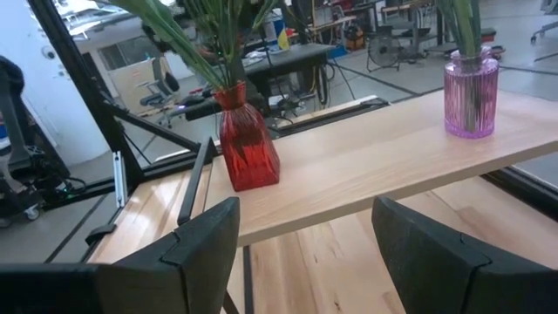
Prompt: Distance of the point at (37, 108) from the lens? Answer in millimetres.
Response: 3630

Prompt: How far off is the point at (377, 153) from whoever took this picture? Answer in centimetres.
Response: 30.9

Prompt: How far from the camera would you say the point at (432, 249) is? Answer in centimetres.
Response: 7.1

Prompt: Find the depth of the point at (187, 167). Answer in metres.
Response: 0.797

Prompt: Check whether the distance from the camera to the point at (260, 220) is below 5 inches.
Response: nope

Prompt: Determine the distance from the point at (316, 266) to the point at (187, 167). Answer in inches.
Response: 21.0

